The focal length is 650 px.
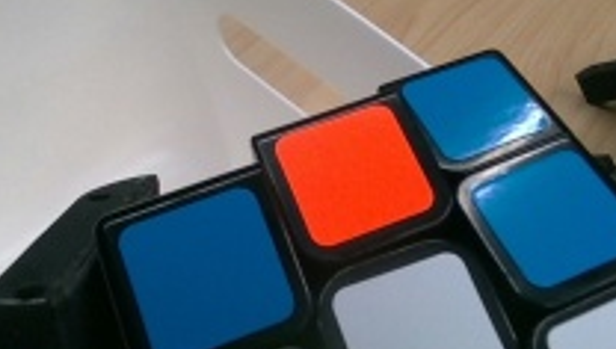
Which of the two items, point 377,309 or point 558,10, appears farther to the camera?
point 558,10

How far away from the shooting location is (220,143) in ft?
1.063

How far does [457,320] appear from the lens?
0.230ft

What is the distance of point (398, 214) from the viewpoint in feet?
0.254

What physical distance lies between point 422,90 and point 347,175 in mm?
17

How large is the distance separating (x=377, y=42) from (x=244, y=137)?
0.119 meters

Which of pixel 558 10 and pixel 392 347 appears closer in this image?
pixel 392 347

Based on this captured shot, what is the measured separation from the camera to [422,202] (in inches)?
3.08

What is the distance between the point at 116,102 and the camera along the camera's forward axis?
301 millimetres

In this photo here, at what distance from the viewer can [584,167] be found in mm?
79

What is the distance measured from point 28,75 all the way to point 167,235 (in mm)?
216

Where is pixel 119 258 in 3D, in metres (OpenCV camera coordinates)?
(-0.022, 0.010, 0.076)

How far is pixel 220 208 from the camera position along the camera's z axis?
79mm

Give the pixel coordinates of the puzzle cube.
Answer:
(430, 329)

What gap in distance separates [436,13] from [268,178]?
0.375 meters

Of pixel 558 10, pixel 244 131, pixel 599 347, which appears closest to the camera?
pixel 599 347

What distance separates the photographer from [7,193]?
289 mm

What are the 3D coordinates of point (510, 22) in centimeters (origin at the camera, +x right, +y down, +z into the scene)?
(13.5, -10.2, 42.7)
